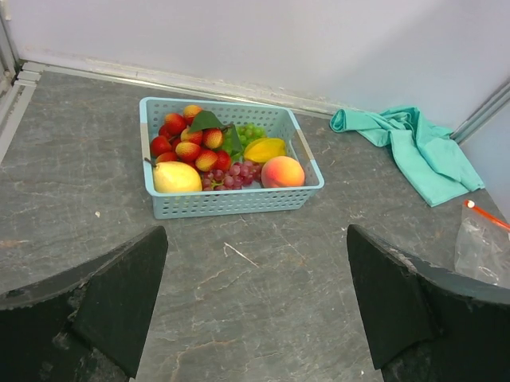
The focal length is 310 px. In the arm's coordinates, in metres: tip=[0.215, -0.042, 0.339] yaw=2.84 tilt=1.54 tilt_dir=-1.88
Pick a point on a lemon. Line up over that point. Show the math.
Lemon: at (177, 177)
Spot straight below the gripper: (181, 356)
Error right in the picture ≈ -0.047 m
Error up in the picture ≈ 0.227 m
Picture right, in the arm's axes = (cos(yaw), sin(yaw)) = (cos(2.84), sin(2.84)) = (-0.955, 0.297)
Picture up, in the arm's axes = (-sin(yaw), cos(yaw)) = (-0.297, -0.955)
Move = error right × picture right + error up × picture up = -0.047 × (-0.955, 0.297) + 0.227 × (-0.297, -0.955) = (-0.023, -0.231) m
New position = tip + move = (0.215, -0.042) + (-0.023, -0.231) = (0.192, -0.273) m
Length of the move = √((-0.023)² + (-0.231)²) = 0.232 m
Already lined up (within 0.02 m)? 0.232 ≥ 0.02, so no
